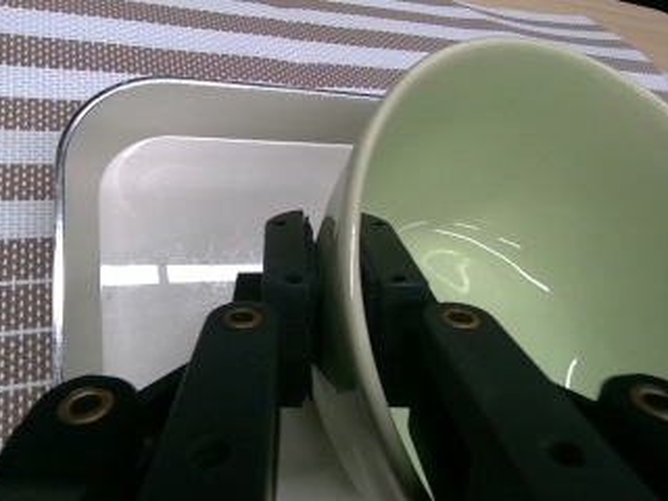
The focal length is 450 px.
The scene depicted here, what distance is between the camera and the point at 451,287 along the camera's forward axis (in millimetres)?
147

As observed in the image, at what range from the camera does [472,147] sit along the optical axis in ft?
0.402

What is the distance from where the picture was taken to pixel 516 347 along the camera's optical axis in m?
0.067

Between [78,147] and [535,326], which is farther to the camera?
[535,326]

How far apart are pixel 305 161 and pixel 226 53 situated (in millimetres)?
51

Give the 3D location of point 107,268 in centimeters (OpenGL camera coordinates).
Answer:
(-5.9, -0.5, -11.3)

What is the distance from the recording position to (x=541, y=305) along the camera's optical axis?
149 mm

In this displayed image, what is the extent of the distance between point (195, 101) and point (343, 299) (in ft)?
0.291

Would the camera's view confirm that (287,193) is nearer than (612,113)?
No

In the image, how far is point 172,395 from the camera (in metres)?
0.067

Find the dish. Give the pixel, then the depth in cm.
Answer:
(165,197), 12.6 cm

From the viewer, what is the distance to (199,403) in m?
0.055

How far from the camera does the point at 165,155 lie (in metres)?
0.131

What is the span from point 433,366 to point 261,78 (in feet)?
0.419

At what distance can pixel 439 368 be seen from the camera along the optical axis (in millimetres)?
66

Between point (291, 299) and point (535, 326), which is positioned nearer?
point (291, 299)

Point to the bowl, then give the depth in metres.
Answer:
(541, 259), 0.148 metres

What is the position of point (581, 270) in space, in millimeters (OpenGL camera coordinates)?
(73, -6, -140)

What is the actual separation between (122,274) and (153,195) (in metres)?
0.025
